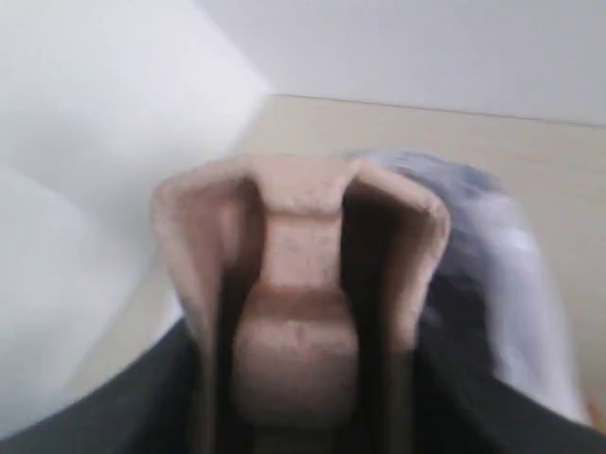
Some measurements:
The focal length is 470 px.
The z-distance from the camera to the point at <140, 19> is 0.682 m.
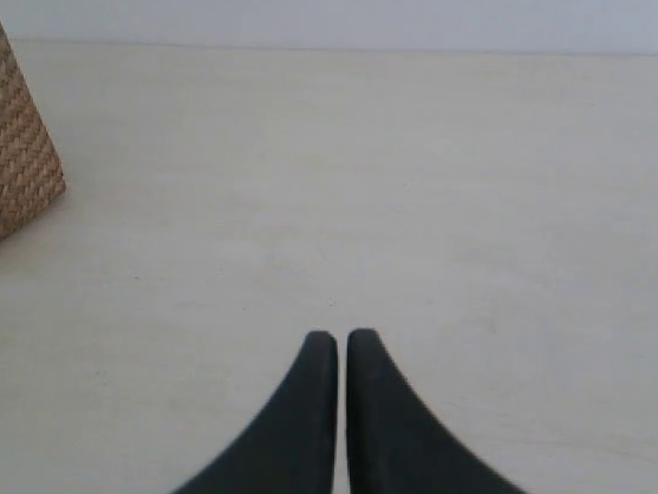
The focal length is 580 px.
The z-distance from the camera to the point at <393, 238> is 0.406 m.
